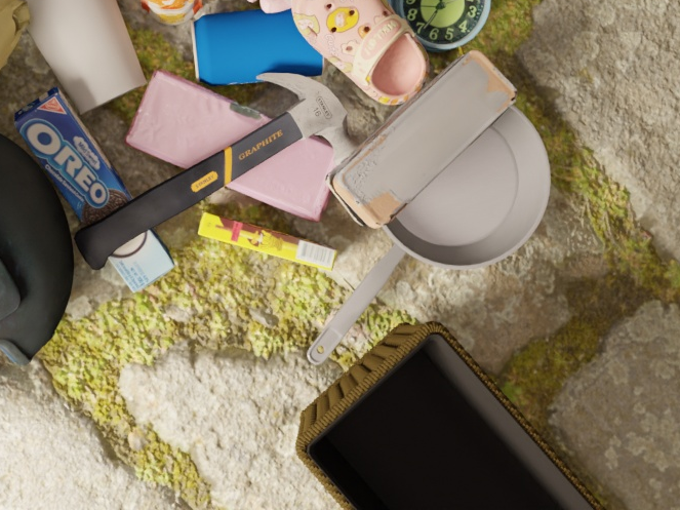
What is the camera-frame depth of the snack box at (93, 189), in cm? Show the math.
Edges: (33, 100), (157, 280)
Physical span across the view ≈ 23.0 cm
Apparent span = sqrt((157 - 33)^2 + (280 - 100)^2) = 219 px
Focal length ≈ 940 px
Depth = focal length * physical span / apparent span = 940 * 23.0 / 219 = 98.7 cm
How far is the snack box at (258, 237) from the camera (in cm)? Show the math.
Edges: (198, 222), (334, 260)
Physical span across the view ≈ 15.3 cm
Apparent span = sqrt((334 - 198)^2 + (260 - 222)^2) = 141 px
Depth = focal length * physical span / apparent span = 940 * 15.3 / 141 = 102.0 cm
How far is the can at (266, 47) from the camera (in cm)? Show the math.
Edges: (194, 67), (321, 54)
Physical span across the view ≈ 13.9 cm
Apparent span = sqrt((321 - 194)^2 + (67 - 54)^2) = 128 px
Depth = focal length * physical span / apparent span = 940 * 13.9 / 128 = 102.1 cm
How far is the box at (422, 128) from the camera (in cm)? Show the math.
Edges: (347, 210), (497, 68)
Physical span across the view ≈ 21.6 cm
Apparent span = sqrt((497 - 347)^2 + (210 - 68)^2) = 207 px
Depth = focal length * physical span / apparent span = 940 * 21.6 / 207 = 98.1 cm
